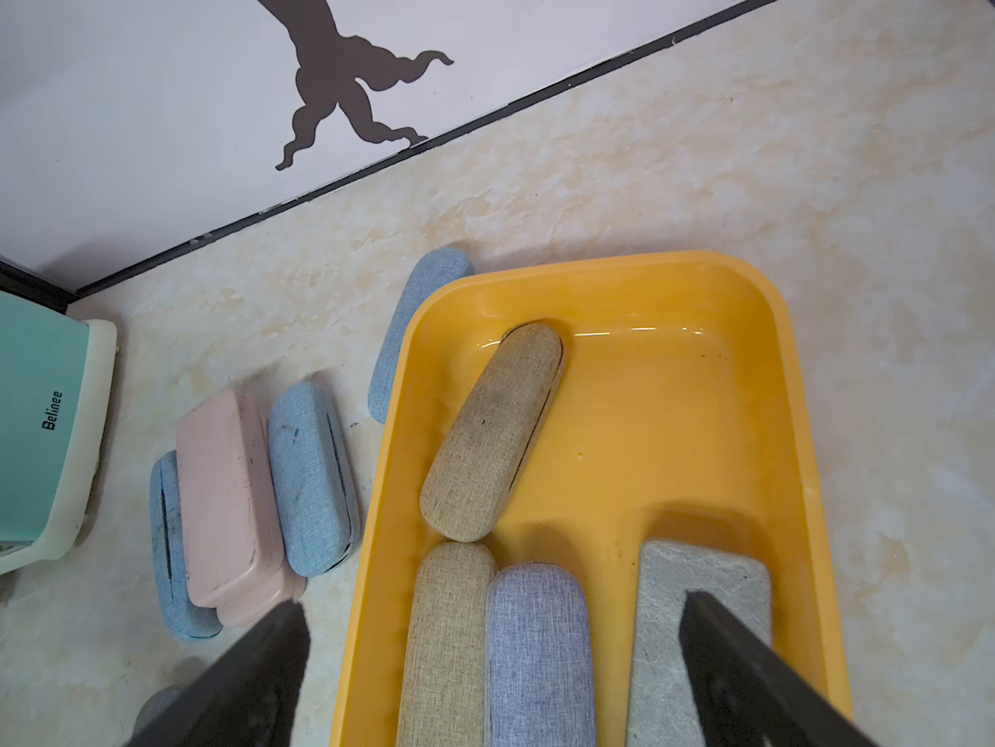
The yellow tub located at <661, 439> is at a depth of 12 inches.
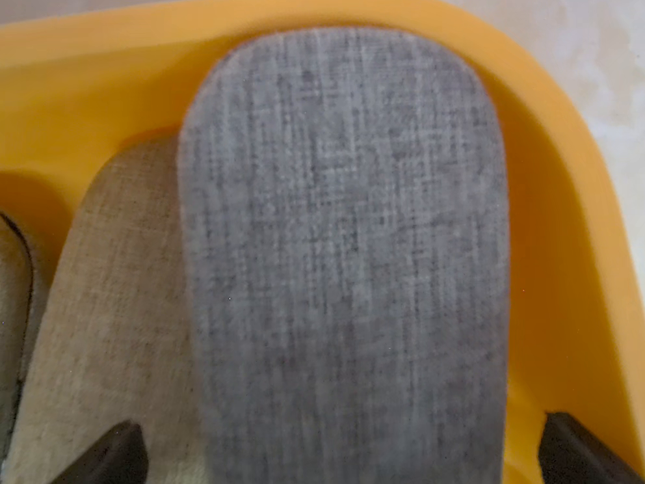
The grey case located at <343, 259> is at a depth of 3 inches.
